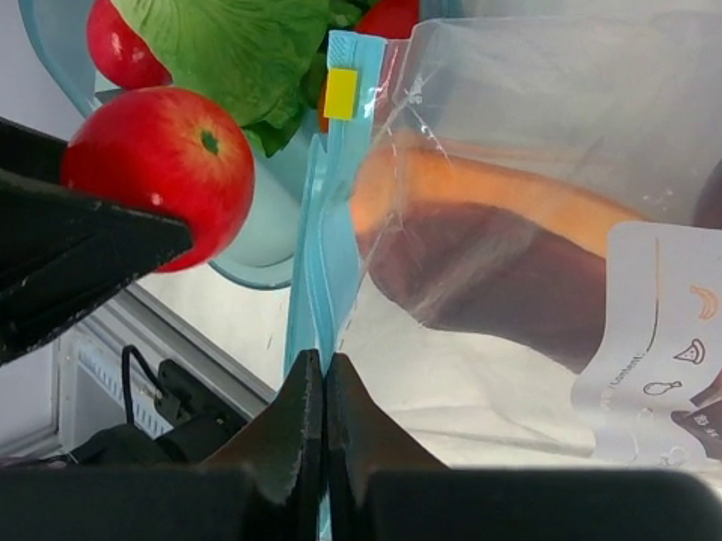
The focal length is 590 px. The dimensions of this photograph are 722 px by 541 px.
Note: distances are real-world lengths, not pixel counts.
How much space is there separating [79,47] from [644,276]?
45.1cm

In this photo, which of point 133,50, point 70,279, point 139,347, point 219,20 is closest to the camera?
point 70,279

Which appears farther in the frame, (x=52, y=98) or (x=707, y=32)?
(x=52, y=98)

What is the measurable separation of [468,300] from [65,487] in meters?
0.26

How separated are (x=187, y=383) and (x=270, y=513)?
0.57 meters

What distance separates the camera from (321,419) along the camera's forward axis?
99 millimetres

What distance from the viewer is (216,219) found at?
0.24 meters

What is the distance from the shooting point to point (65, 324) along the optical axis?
209 mm

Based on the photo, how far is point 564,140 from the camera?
30.5 cm

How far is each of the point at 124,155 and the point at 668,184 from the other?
10.12 inches

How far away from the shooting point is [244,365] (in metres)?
0.53

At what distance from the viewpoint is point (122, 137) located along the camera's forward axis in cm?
22.8

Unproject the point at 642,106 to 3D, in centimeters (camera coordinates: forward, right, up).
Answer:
(30.7, 14.3, 8.3)

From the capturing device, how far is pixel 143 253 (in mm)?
223

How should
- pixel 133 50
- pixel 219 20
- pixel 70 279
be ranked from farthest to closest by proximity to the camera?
pixel 133 50
pixel 219 20
pixel 70 279

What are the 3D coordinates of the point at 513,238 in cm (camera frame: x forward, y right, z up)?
(28.0, 7.1, 1.5)

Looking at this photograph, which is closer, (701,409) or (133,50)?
(701,409)

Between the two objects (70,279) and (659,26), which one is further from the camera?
(659,26)

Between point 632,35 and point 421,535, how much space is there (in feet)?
1.08

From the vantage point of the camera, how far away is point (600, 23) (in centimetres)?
30.9

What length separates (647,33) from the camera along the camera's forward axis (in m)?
0.30

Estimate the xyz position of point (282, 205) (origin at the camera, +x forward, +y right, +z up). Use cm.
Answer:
(44.5, -5.9, 4.9)

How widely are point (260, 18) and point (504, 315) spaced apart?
209mm
